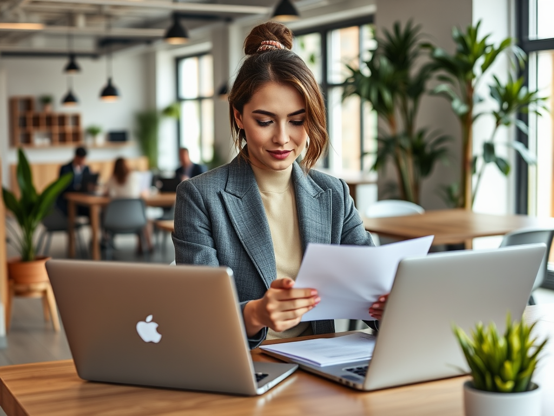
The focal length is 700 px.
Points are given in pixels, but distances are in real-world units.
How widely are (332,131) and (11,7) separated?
445 centimetres

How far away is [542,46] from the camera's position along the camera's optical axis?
583cm

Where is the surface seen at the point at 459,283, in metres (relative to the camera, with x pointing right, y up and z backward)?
(0.32, -0.13, -1.21)

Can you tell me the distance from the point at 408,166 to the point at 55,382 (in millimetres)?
5380

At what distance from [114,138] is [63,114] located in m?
1.07

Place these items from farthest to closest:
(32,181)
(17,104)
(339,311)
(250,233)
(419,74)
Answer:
(17,104)
(419,74)
(32,181)
(250,233)
(339,311)

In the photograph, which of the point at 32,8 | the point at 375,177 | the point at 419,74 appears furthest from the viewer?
the point at 32,8

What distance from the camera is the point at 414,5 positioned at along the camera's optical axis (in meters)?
6.66

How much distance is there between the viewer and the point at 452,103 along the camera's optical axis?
5.40m

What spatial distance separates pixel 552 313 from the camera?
5.87 feet

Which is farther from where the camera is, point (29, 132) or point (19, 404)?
point (29, 132)

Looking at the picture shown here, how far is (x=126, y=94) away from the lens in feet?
46.6

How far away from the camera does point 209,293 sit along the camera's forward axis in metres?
1.13

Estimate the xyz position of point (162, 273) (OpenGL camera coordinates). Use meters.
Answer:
(-0.19, -0.11, -1.15)

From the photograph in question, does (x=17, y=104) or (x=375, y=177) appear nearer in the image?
(x=375, y=177)

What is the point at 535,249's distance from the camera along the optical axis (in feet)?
4.15

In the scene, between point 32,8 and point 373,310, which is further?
point 32,8

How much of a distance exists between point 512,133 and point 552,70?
630 millimetres

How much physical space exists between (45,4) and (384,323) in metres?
9.53

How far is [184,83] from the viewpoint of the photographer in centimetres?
1382

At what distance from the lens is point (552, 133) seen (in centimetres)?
593

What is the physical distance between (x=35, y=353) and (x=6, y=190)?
1.11 m

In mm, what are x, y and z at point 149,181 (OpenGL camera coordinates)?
(-1526, 313, -8352)
